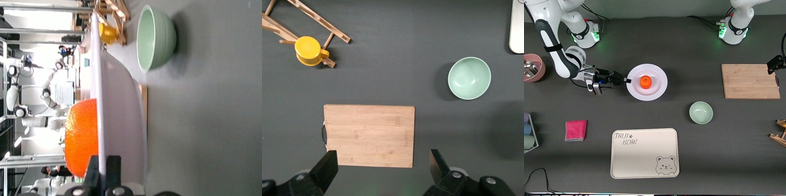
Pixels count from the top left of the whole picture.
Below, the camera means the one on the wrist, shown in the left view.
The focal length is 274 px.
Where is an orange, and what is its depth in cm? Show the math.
Pixel: (81, 138)
Edges: (81, 101), (81, 177)
Apparent size = 177 - 101 = 76 px
Actual size ~ 5.9 cm
Depth = focal length * actual size / apparent size = 274 * 5.9 / 76 = 21.3 cm
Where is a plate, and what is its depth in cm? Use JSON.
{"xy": [124, 113], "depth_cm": 16.9}
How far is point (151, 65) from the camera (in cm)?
52.7
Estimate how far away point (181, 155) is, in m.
0.51
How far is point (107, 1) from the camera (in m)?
1.07
